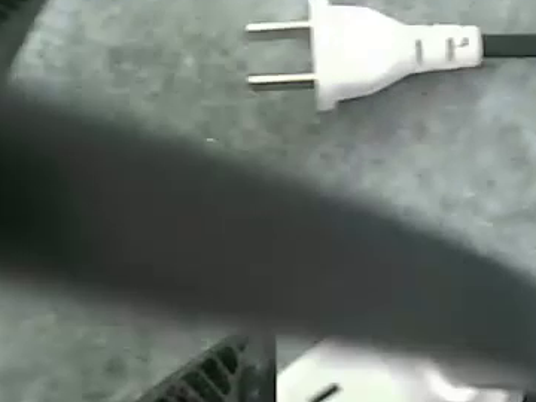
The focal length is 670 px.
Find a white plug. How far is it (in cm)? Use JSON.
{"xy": [361, 49], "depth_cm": 16.9}
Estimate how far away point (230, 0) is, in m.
0.186
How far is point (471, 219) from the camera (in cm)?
17.1
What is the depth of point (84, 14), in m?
0.187
